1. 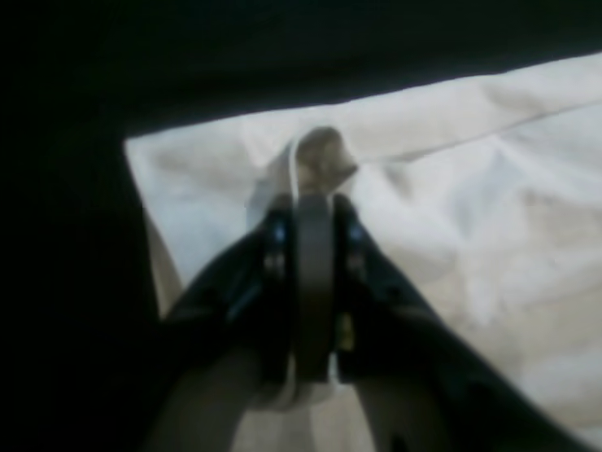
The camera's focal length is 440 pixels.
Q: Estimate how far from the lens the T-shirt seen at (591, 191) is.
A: The camera sees the T-shirt seen at (591, 191) at a depth of 14.8 centimeters.
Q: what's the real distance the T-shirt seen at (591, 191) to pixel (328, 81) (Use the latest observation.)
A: distance from the T-shirt seen at (591, 191) to pixel (328, 81) is roughly 9.7 centimeters
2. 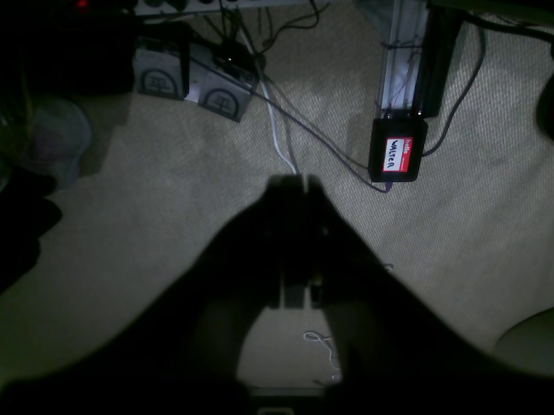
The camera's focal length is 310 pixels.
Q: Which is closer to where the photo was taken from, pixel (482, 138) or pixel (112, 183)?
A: Between pixel (482, 138) and pixel (112, 183), the lens is nearest to pixel (482, 138).
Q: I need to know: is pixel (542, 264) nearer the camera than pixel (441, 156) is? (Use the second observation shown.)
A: No.
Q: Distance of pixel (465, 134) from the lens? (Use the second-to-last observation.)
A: The image puts pixel (465, 134) at a depth of 15.0 centimeters.
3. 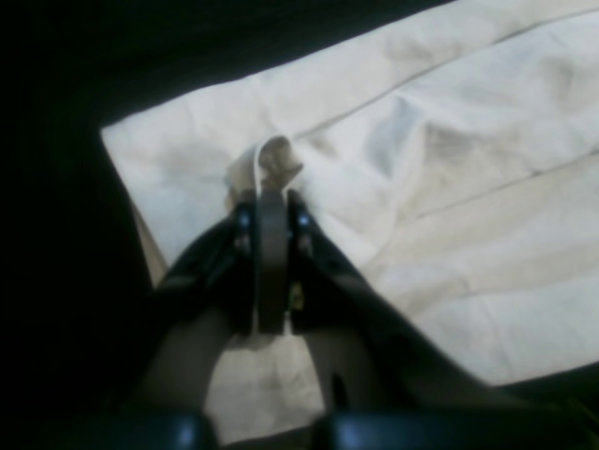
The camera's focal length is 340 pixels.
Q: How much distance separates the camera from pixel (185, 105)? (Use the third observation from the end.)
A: Pixel (185, 105) sits 15.7 centimeters from the camera.
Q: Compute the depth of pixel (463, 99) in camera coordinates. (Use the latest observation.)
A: Measured from the camera, pixel (463, 99) is 16.2 centimeters away.
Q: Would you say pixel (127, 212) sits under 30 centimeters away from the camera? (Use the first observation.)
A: Yes.
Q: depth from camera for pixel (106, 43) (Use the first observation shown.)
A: Pixel (106, 43) is at a depth of 15.8 centimeters.
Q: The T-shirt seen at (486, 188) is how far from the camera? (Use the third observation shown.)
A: The T-shirt seen at (486, 188) sits 16.6 centimeters from the camera.
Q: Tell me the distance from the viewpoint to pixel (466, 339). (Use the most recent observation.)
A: The range from the camera to pixel (466, 339) is 17.1 centimeters.
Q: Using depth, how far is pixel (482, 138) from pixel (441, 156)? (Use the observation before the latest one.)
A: Going straight from pixel (482, 138) to pixel (441, 156) covers 5.1 centimeters.
